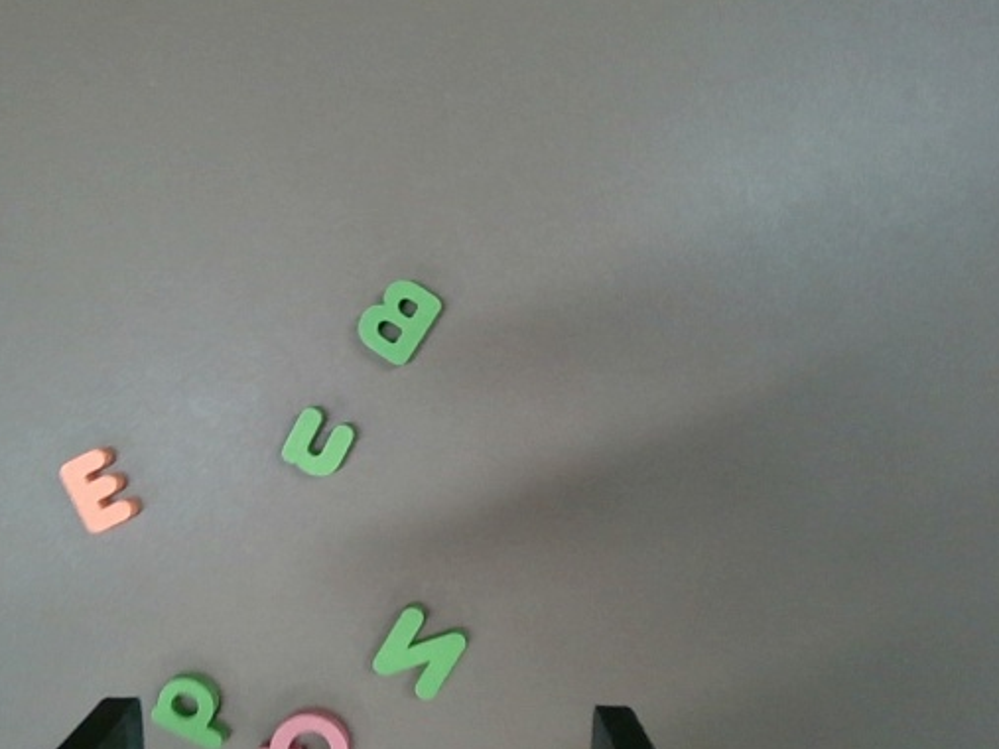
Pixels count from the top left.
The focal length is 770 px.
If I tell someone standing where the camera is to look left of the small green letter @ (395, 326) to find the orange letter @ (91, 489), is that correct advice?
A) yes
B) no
A
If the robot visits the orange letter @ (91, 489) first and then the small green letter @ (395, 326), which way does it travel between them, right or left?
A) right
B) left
A
